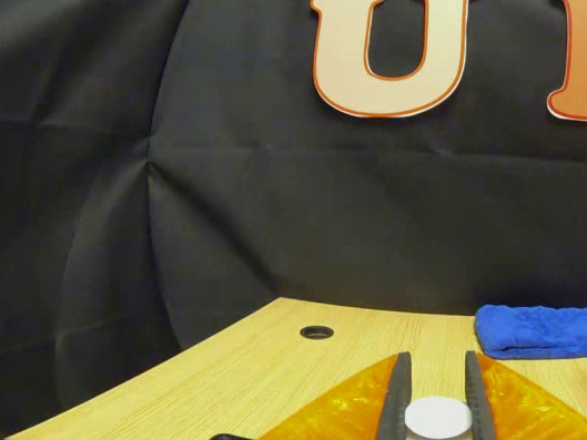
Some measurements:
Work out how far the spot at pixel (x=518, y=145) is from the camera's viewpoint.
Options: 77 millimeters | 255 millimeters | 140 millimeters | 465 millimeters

465 millimeters

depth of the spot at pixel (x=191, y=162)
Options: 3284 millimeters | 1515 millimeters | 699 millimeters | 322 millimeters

699 millimeters

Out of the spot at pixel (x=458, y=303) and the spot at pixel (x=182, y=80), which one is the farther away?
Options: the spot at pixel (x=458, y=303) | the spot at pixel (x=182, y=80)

the spot at pixel (x=182, y=80)

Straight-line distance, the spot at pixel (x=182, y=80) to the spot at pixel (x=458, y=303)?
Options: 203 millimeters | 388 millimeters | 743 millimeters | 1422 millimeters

743 millimeters

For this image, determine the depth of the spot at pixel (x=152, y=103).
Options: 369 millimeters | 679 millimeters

679 millimeters

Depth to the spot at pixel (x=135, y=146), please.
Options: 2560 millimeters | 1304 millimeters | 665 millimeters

665 millimeters

